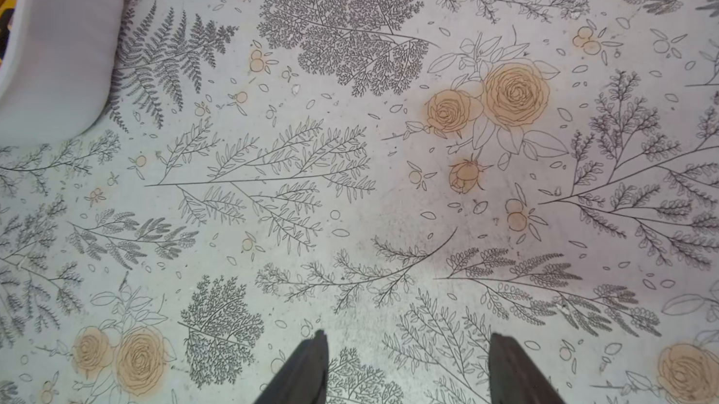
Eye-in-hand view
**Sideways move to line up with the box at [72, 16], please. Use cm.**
22.0 cm left.

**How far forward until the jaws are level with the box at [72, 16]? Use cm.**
17.0 cm.

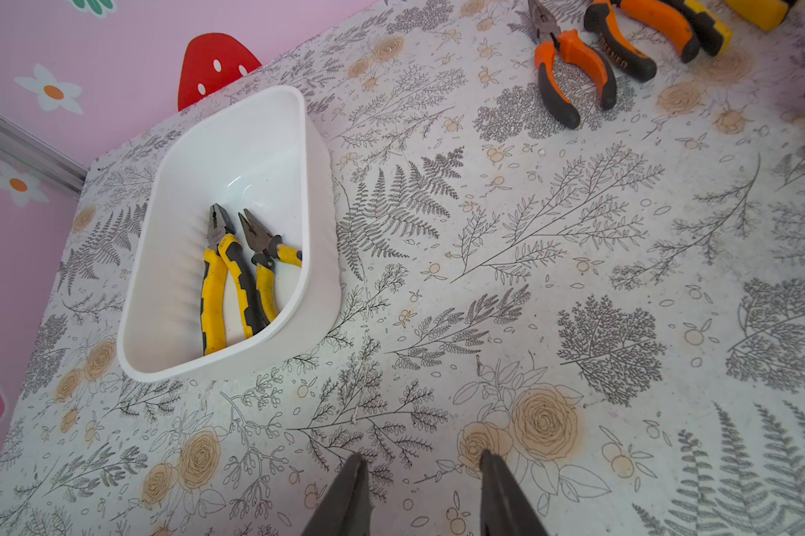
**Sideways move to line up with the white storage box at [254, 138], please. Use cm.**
18.2 cm left.

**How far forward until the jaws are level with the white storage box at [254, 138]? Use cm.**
30.4 cm.

